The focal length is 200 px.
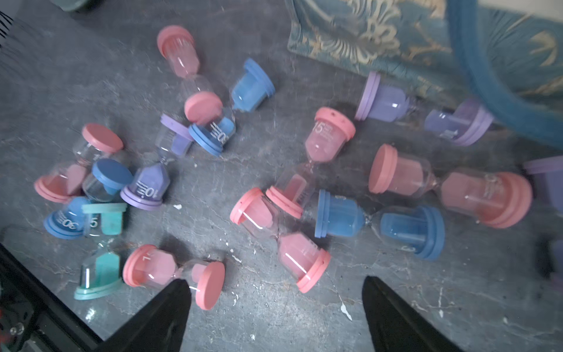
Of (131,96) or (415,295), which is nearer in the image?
(415,295)

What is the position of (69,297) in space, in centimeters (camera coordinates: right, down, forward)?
(-28.7, 15.9, 27.3)

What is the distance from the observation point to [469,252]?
0.598 feet

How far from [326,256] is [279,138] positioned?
129 millimetres

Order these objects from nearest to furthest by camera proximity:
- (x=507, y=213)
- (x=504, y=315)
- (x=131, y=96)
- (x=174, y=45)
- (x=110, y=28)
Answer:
(x=507, y=213) < (x=504, y=315) < (x=174, y=45) < (x=131, y=96) < (x=110, y=28)

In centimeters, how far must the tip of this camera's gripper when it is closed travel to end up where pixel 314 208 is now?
13.0

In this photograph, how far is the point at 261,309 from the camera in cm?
21.7

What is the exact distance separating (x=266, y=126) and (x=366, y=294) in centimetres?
18.8

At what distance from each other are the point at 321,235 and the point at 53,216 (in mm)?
322

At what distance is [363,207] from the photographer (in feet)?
0.676

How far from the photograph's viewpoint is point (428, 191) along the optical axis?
19.6 centimetres

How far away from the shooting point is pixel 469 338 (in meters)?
0.176

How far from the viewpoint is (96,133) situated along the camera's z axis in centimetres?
25.1

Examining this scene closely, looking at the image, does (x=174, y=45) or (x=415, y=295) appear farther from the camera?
(x=174, y=45)

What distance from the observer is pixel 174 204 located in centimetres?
25.4

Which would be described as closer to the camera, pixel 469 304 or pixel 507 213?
pixel 507 213

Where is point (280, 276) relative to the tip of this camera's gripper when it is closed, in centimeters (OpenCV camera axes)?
(0.4, 5.3, 12.2)

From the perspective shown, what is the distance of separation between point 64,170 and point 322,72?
357 millimetres

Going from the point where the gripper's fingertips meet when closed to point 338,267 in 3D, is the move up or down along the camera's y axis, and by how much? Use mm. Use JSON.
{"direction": "down", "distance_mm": 39}

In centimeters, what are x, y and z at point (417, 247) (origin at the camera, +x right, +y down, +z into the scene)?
(11.8, 5.6, 16.4)

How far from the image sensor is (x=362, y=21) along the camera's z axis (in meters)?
0.158

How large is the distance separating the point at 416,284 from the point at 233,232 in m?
0.194

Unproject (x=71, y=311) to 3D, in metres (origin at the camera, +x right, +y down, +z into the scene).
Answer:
(-0.284, 0.176, 0.272)

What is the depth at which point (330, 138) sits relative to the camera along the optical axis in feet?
0.605

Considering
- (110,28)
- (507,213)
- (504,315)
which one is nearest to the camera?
(507,213)

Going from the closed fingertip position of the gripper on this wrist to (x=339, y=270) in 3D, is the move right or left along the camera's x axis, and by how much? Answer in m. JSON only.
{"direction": "right", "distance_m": 0.065}

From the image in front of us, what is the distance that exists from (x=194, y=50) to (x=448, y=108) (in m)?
0.289
